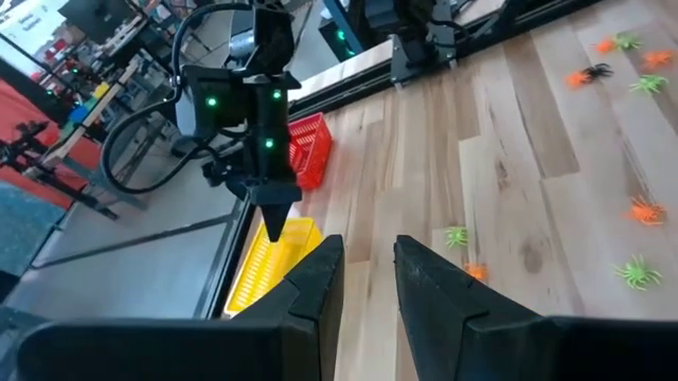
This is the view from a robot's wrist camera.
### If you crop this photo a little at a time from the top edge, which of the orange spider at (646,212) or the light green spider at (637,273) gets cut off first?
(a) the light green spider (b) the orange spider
(b) the orange spider

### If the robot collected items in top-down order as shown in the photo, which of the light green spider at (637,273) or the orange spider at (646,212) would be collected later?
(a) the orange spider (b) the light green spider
(b) the light green spider

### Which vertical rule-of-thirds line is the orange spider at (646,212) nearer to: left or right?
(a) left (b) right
(b) right

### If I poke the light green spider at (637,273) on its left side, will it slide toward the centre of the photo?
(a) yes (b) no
(b) no

